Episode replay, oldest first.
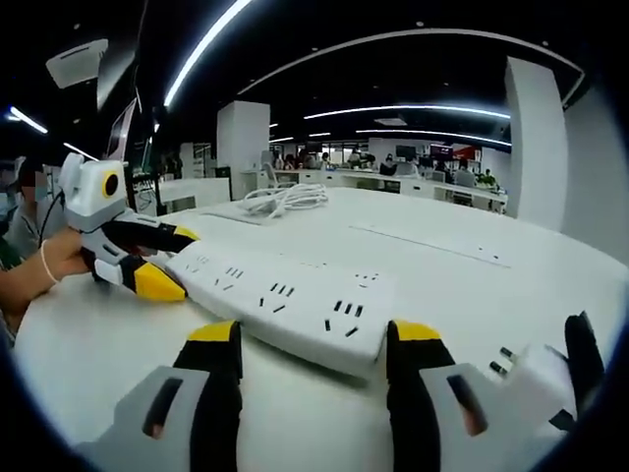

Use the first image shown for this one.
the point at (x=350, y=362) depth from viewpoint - 95 millimetres
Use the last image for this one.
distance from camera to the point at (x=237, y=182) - 4282 millimetres
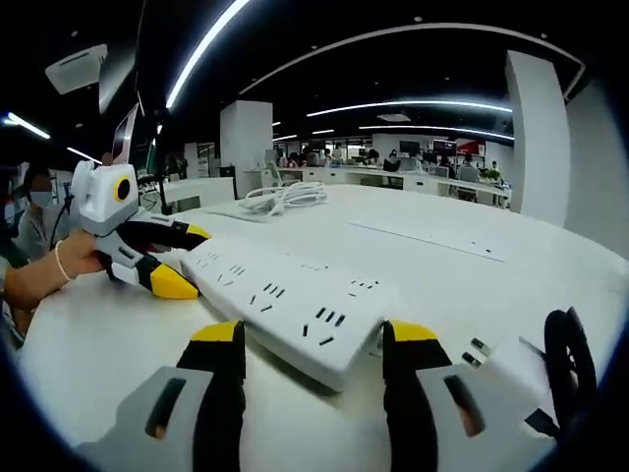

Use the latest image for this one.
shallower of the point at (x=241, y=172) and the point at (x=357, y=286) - The point at (x=357, y=286)
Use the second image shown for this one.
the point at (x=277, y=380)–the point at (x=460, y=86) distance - 4696 millimetres
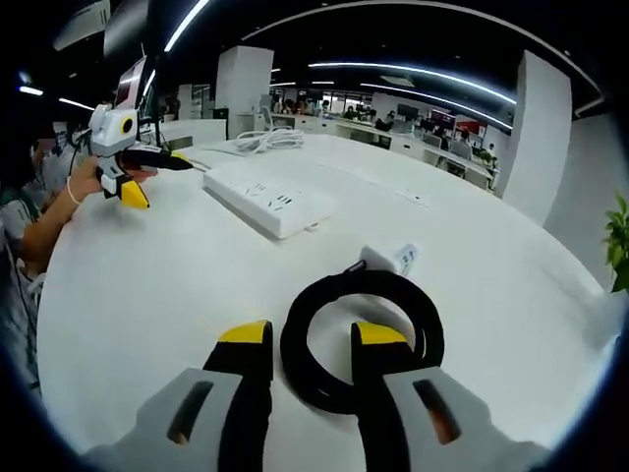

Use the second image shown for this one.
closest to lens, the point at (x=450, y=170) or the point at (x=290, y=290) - The point at (x=290, y=290)
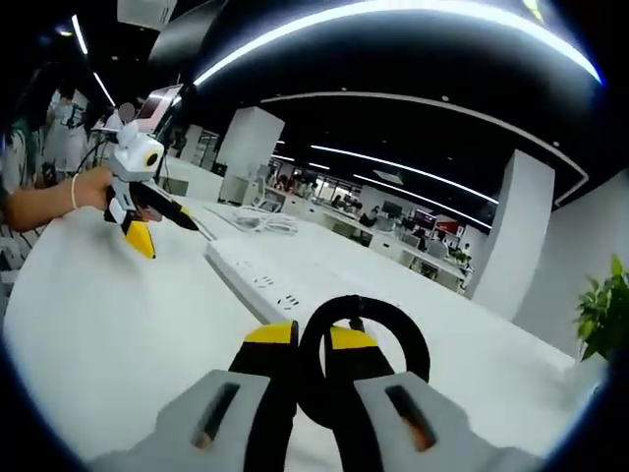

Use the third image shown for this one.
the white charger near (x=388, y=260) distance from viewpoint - 144 millimetres
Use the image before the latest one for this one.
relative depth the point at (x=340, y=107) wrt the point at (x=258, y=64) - 1424 millimetres
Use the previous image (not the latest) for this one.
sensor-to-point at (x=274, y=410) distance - 83 millimetres
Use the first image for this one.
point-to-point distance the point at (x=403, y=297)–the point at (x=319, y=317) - 90 millimetres
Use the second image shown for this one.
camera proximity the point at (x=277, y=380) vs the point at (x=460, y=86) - The point at (x=277, y=380)
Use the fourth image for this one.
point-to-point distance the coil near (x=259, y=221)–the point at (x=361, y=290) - 338 millimetres
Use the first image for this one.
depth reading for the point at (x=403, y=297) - 166 millimetres
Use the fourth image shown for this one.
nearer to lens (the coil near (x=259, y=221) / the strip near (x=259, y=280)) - The strip
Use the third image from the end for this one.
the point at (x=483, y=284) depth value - 164 millimetres
